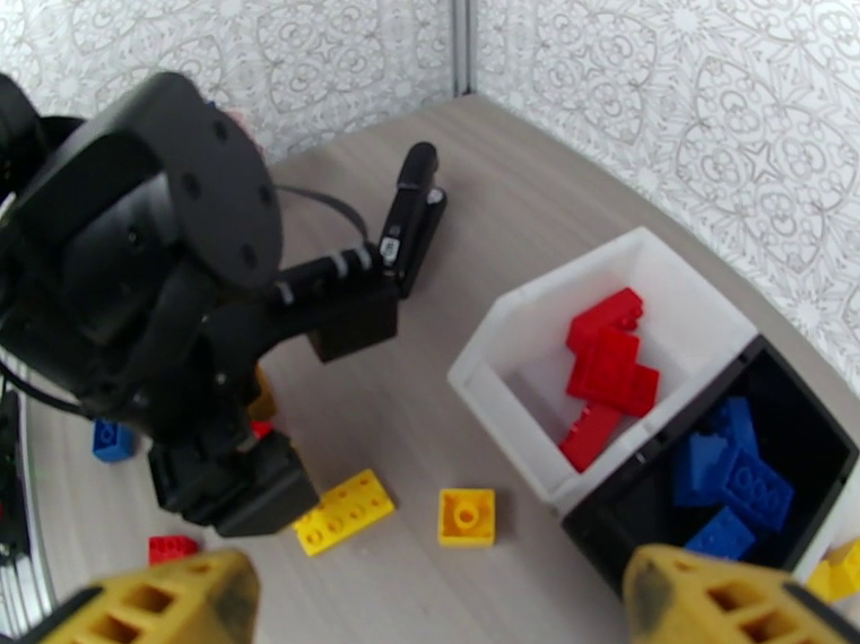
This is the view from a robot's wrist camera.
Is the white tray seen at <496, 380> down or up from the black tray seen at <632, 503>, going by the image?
up
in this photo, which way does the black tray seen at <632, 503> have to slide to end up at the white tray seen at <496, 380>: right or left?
left
